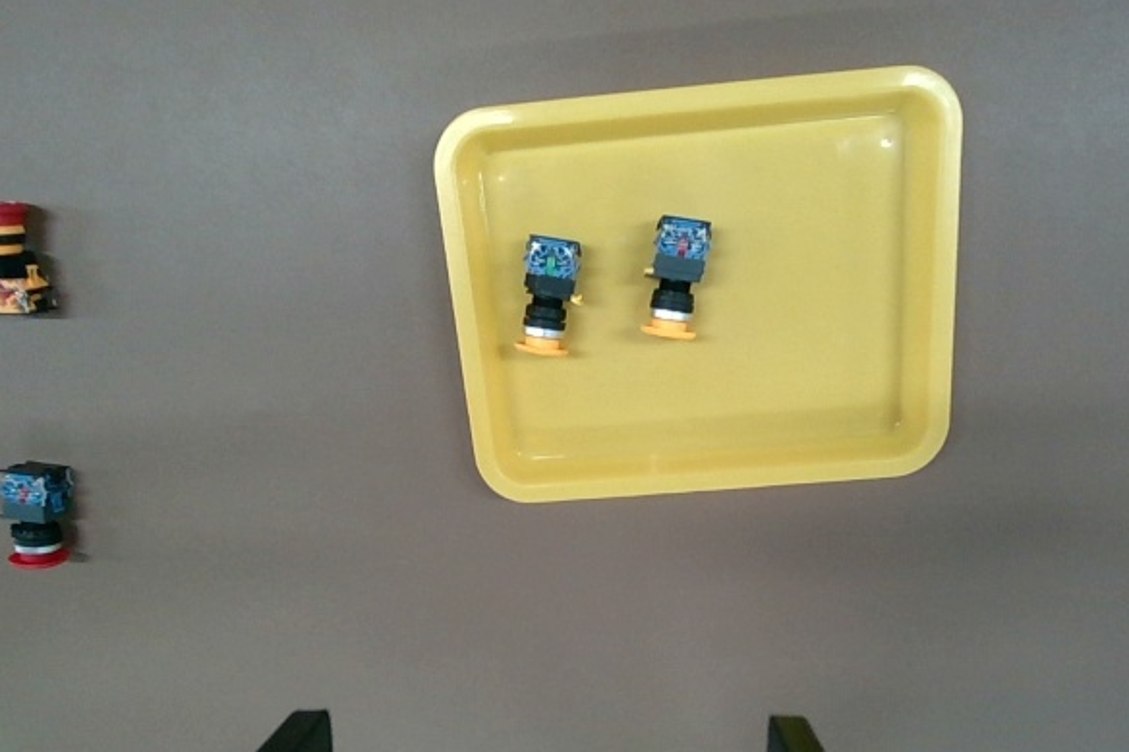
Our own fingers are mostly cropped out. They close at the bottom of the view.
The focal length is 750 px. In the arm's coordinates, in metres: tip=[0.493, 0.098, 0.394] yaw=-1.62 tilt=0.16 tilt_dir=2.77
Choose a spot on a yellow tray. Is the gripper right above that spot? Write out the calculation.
Yellow tray: pixel (810, 377)
Spot straight below the gripper: (615, 400)
Error right in the image ≈ 0.141 m
Error up in the image ≈ 0.016 m
Image right, in the arm's axes = (cos(yaw), sin(yaw)) = (cos(-1.62), sin(-1.62)) = (-0.049, -0.999)
Image up, in the arm's axes = (-sin(yaw), cos(yaw)) = (0.999, -0.049)
Move = error right × image right + error up × image up = 0.141 × (-0.049, -0.999) + 0.016 × (0.999, -0.049) = (0.009, -0.142) m
Target = tip + move = (0.493, 0.098) + (0.009, -0.142) = (0.502, -0.044) m
Distance to move = √(0.009² + (-0.142)²) = 0.142 m
Lined up (within 0.02 m)? 0.142 ≥ 0.02, so no
